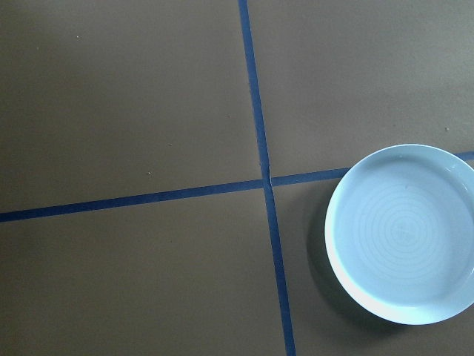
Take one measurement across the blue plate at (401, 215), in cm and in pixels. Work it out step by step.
Real size ≈ 17.9 cm
Opposite edges: (399, 145), (399, 322)
Apparent size = 322 - 145 = 177 px
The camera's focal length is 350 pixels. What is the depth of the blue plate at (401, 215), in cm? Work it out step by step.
Depth = focal length * real size / apparent size = 350 * 17.9 / 177 = 35.4 cm
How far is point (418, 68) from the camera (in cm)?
38.9
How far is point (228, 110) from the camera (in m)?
0.383
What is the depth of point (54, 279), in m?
0.365
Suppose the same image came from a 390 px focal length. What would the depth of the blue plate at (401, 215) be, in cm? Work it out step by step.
Depth = focal length * real size / apparent size = 390 * 17.9 / 177 = 39.4 cm
